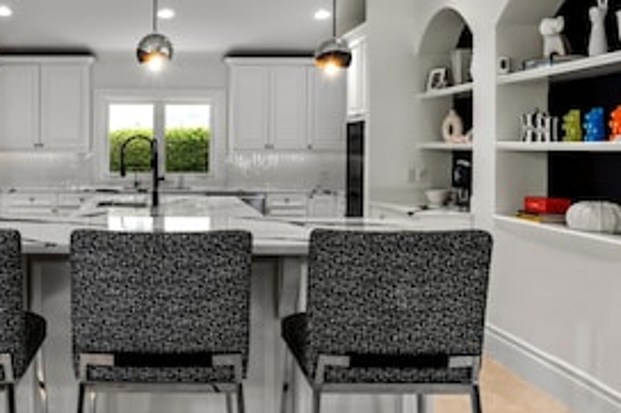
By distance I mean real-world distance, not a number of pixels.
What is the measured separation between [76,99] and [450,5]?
13.1 feet

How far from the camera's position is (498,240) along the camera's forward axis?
4.90 metres

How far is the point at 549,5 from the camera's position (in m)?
4.53

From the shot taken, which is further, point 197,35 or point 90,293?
point 197,35

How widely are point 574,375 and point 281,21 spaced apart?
428cm

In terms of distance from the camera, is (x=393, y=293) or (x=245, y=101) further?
(x=245, y=101)

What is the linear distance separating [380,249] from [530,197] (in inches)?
115

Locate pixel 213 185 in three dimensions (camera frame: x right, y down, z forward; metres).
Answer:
(-1.03, -0.22, 7.88)

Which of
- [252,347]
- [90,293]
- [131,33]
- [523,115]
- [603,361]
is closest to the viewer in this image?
[90,293]

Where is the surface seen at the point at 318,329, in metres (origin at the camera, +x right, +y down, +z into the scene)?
(0.01, 0.32, 2.05)

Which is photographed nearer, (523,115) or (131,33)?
(523,115)

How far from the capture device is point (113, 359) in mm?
1980

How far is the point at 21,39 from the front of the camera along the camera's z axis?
7.18 metres

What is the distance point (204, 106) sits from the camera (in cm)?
792

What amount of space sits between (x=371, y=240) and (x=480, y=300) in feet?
1.10

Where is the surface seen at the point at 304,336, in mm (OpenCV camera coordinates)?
(-27, 360, 2176)

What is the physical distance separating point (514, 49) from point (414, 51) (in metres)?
1.43

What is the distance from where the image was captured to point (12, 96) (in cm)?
730

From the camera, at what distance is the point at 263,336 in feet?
8.71

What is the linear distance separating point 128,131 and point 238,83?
1266 mm

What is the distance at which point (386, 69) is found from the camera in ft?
19.8

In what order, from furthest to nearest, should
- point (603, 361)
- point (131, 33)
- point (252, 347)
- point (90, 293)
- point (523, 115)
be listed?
point (131, 33)
point (523, 115)
point (603, 361)
point (252, 347)
point (90, 293)

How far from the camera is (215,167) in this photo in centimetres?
789
